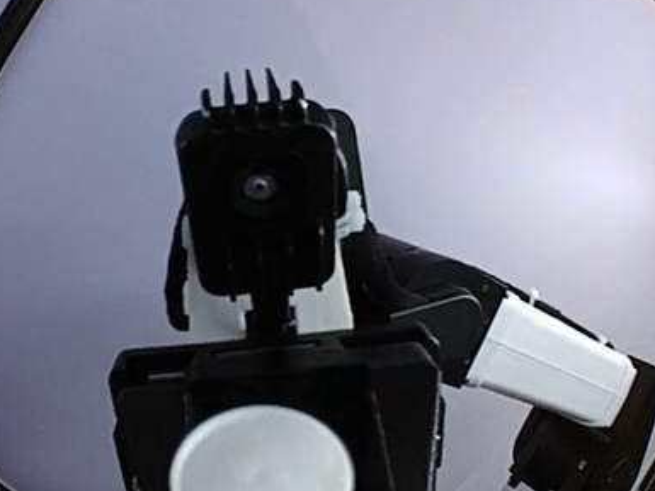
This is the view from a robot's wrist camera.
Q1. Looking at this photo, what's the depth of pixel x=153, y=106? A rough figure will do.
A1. 26 inches.

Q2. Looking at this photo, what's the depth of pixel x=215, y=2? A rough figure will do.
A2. 26 inches.

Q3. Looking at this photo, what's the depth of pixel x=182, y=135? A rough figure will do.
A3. 5 inches.

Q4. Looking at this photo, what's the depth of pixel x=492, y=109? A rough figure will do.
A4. 26 inches.

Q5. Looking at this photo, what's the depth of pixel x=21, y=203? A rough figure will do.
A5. 26 inches.

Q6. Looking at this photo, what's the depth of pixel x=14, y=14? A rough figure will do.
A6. 26 inches.

